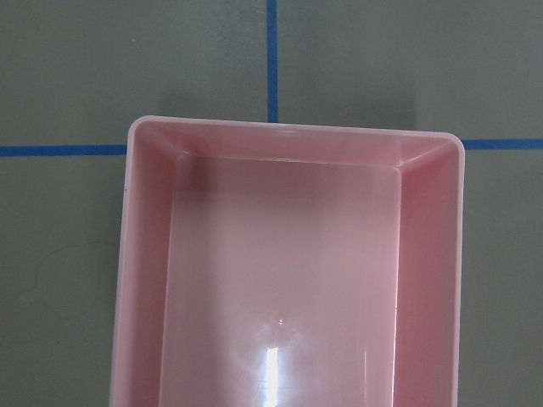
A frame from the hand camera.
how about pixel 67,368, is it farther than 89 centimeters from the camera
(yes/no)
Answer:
no
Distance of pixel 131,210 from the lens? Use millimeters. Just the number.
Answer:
290
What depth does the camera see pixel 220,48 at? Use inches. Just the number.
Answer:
15.4
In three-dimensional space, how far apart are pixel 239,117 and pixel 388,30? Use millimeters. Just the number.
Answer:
174
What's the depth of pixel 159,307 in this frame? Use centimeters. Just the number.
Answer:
36.3
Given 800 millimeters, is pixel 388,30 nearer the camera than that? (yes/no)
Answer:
yes
